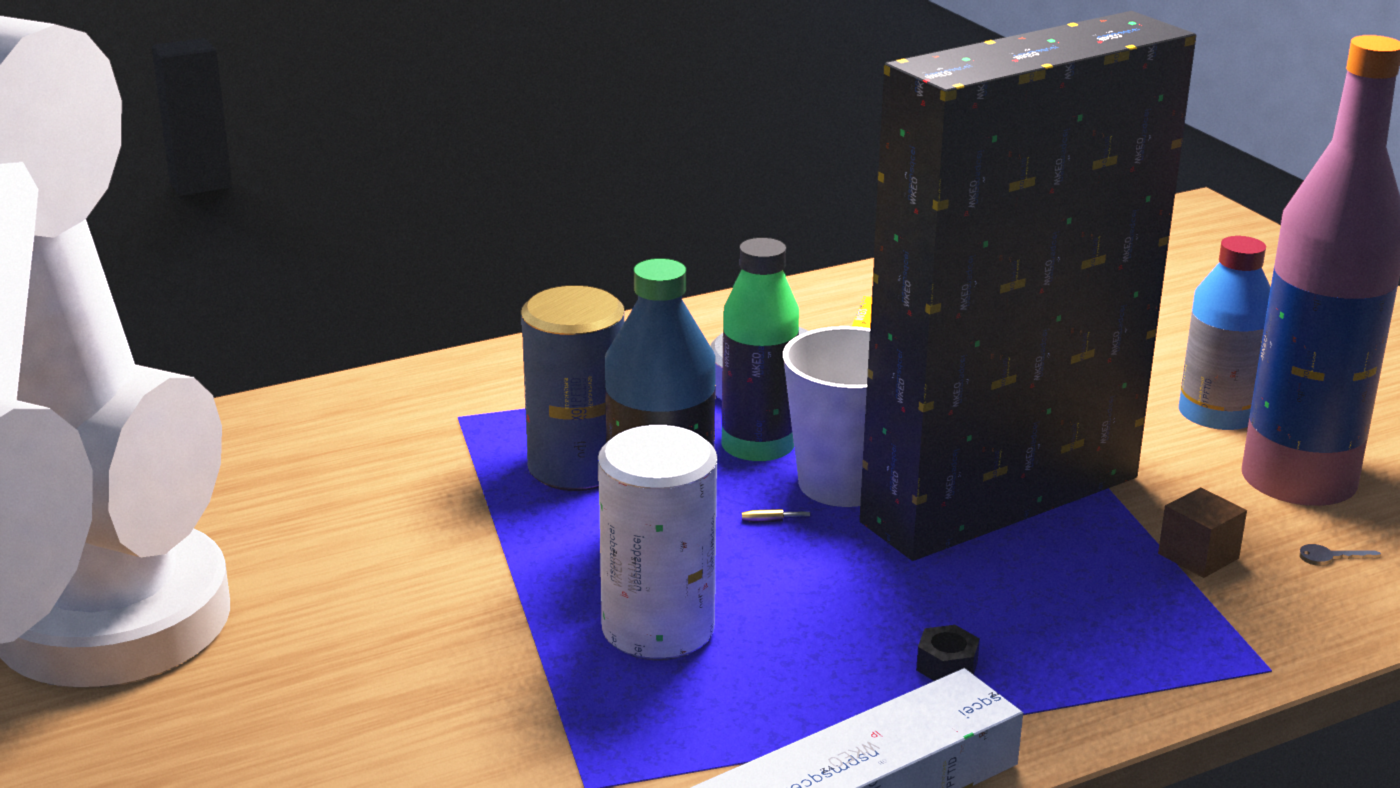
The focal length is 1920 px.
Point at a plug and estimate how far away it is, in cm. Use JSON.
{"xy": [771, 515], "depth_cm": 122.9}
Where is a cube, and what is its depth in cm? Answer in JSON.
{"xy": [1202, 532], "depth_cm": 116.9}
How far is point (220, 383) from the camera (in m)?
3.28
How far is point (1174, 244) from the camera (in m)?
1.63
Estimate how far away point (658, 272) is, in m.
1.12
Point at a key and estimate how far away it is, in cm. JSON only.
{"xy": [1327, 555], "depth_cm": 120.0}
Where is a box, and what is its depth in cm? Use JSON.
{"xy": [1018, 273], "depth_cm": 113.9}
